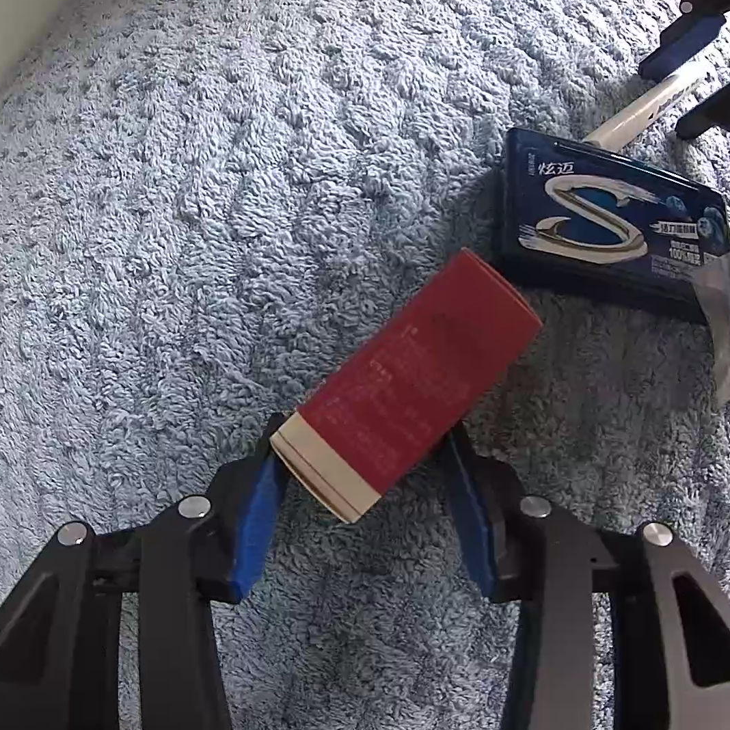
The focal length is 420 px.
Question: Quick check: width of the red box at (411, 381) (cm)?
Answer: 2.8

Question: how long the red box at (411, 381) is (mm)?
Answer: 68

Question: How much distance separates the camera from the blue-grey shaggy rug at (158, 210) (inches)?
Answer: 5.7

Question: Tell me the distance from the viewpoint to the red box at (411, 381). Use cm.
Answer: 9.5

